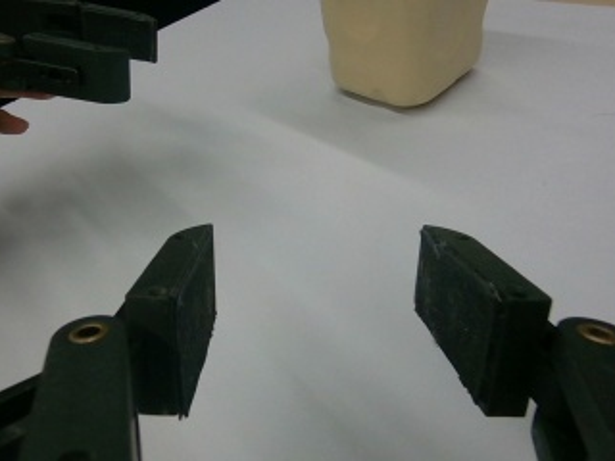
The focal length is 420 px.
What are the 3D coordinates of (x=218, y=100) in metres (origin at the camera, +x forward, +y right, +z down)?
(0.332, -0.072, -0.104)

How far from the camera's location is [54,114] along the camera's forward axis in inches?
14.75

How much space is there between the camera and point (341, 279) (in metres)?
0.188

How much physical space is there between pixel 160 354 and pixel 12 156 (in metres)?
0.354

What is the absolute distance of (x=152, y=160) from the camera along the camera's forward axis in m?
0.287

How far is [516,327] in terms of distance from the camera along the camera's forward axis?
0.233 ft

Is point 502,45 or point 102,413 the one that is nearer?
point 102,413

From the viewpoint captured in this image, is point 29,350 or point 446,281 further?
point 29,350

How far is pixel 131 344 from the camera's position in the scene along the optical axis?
6.7 centimetres

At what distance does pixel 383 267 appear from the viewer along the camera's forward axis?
18.8 cm

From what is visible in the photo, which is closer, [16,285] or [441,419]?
[441,419]

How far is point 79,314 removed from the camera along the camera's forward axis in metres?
0.200

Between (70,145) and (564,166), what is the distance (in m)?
0.341

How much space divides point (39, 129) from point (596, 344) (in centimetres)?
42.2

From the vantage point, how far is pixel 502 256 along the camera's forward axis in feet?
0.596

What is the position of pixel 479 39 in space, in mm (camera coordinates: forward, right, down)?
(267, 107, -120)

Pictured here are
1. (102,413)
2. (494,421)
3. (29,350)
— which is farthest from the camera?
(29,350)

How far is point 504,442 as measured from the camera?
13.3 centimetres

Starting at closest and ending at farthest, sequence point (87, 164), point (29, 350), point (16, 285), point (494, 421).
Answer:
point (494, 421) → point (29, 350) → point (16, 285) → point (87, 164)

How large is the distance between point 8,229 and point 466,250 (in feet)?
0.943

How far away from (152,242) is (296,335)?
10.5cm

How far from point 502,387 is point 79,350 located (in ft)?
0.229

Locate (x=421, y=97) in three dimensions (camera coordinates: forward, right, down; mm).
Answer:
(258, 69, -81)
